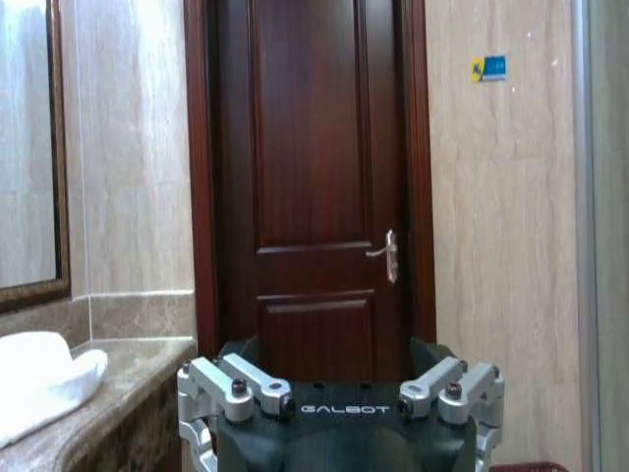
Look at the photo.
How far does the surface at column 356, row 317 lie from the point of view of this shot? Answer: 47.7 inches
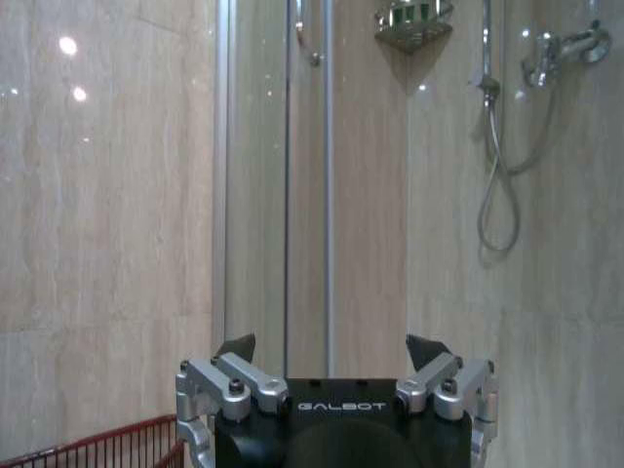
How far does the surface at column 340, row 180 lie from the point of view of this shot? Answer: 46.9 inches
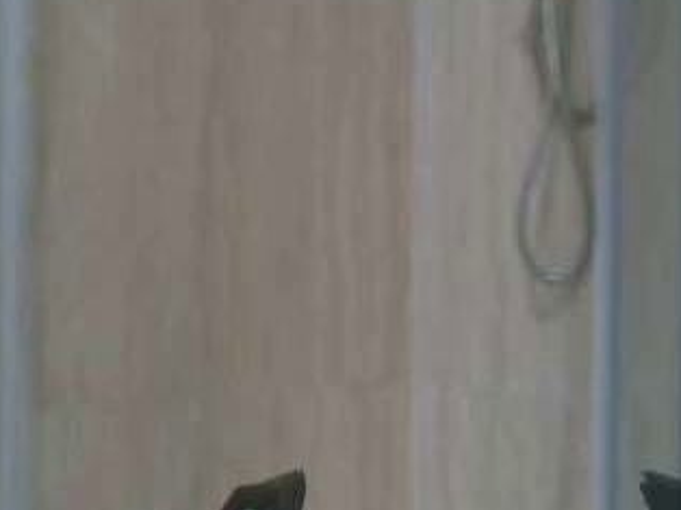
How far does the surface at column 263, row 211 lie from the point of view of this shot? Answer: 50.3 inches
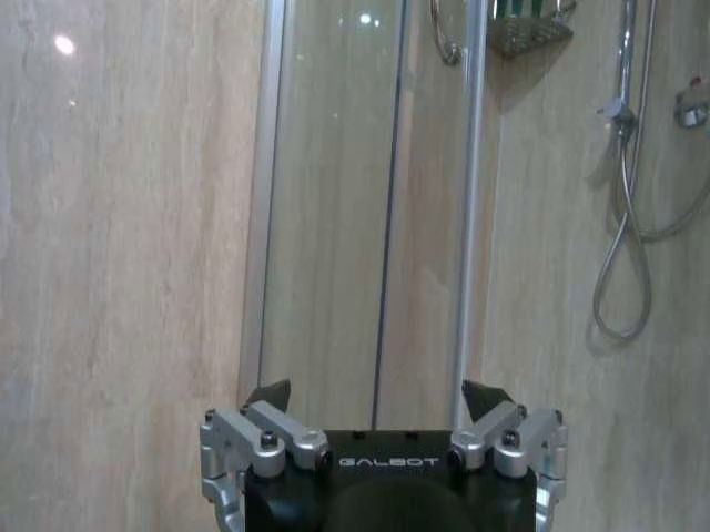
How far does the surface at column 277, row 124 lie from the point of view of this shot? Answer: 28.9 inches
